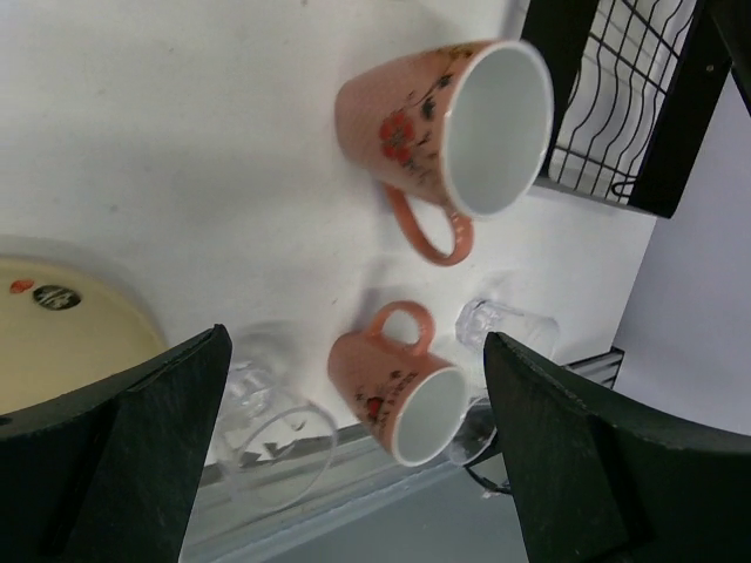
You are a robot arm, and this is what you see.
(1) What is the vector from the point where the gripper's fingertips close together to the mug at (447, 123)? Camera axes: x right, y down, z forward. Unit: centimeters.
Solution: (3.6, -8.4, 4.1)
